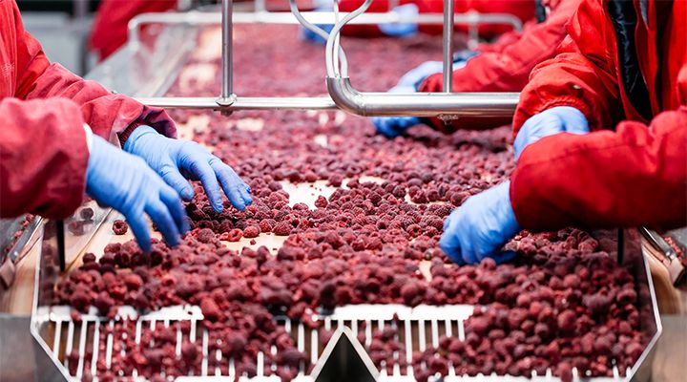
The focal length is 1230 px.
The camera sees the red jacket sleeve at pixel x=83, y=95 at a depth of 1.6 metres.
